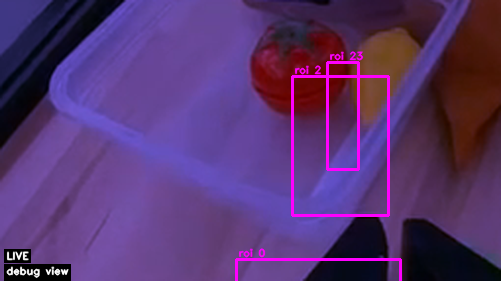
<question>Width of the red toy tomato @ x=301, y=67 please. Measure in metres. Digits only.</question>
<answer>0.052</answer>
